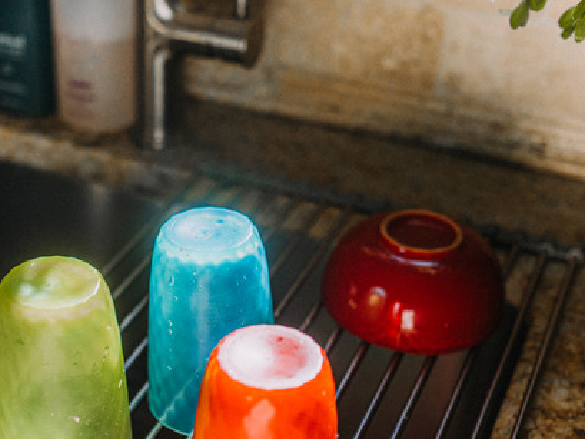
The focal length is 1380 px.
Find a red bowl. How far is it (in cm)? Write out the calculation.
Location: (414, 283)
Endpoints: (325, 270), (502, 295)
Apparent span = √((502 − 325)² + (295 − 270)²) = 179 px
True span ≈ 11.2 cm
Depth = focal length × true span ÷ apparent span = 1380 × 11.2 ÷ 179 = 86.3 cm
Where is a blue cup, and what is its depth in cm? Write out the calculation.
Location: (199, 302)
Endpoints: (162, 422), (228, 210)
Apparent span = √((228 − 162)² + (422 − 210)²) = 222 px
True span ≈ 12.7 cm
Depth = focal length × true span ÷ apparent span = 1380 × 12.7 ÷ 222 = 78.9 cm
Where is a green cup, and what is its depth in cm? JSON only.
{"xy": [57, 382], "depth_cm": 73.8}
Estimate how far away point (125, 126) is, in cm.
115.1
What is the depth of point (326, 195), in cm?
105.1
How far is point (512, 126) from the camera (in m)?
1.10
